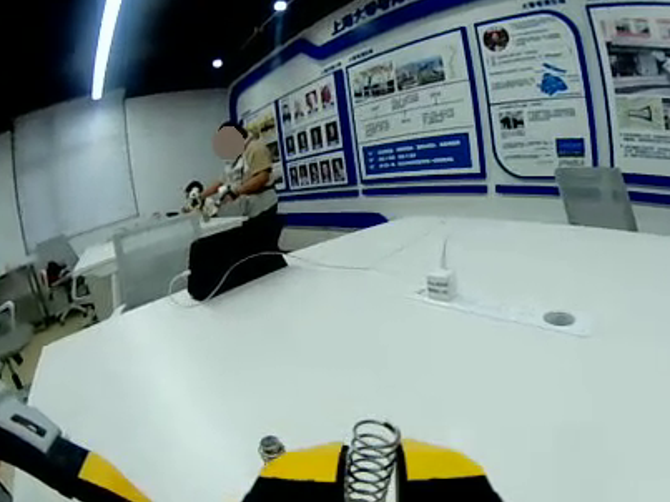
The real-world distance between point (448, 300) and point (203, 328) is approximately 37.1 cm.
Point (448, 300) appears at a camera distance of 46.1 cm.
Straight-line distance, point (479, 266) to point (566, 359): 32.1 cm.
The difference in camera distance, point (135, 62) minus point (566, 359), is 313.6 cm.
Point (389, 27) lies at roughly 233.0 cm from the camera.
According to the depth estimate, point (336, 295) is 56.3 cm from the camera.
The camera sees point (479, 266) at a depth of 58.5 cm.
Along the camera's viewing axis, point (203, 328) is 51.3 cm out.
